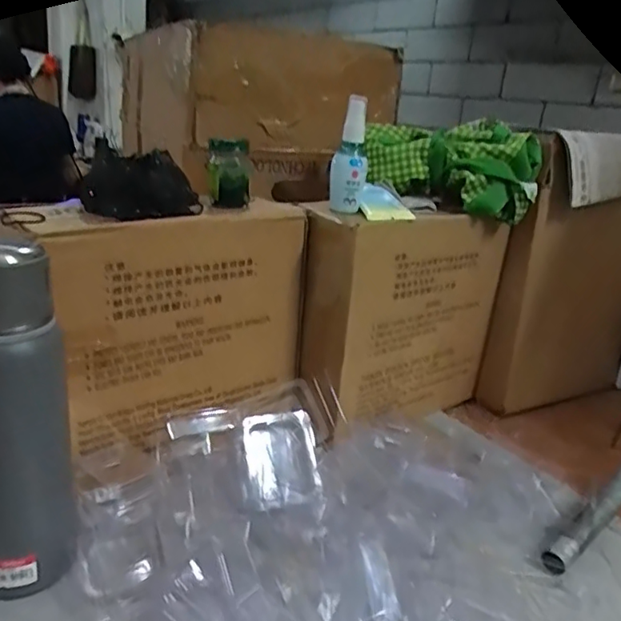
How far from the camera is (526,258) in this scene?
756mm

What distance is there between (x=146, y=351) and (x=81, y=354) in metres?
0.06

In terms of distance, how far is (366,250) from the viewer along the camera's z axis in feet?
2.02

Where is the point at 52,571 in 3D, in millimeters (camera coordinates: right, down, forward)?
(-209, 212, 476)

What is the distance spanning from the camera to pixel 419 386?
76.8 centimetres

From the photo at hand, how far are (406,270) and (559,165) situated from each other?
0.25 m

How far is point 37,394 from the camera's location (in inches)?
17.88

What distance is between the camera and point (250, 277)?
0.61 metres

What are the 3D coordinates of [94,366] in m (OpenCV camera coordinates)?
(-0.196, 0.051, 0.531)

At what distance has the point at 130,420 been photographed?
576mm

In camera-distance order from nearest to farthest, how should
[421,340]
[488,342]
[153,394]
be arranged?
1. [153,394]
2. [421,340]
3. [488,342]

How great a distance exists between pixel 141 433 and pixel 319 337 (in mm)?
217

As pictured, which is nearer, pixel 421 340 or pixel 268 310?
pixel 268 310

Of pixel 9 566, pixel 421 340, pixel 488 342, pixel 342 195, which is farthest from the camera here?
pixel 488 342

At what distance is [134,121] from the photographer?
1138mm

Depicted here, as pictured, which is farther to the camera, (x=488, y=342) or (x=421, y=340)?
(x=488, y=342)

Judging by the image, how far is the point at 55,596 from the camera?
1.509ft

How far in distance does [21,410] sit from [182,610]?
7.78 inches

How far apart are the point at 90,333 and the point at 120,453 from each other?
0.13 m

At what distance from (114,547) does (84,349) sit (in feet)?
0.57

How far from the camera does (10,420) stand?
0.47 metres

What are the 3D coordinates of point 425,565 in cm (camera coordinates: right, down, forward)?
(10.0, 22.3, 51.3)
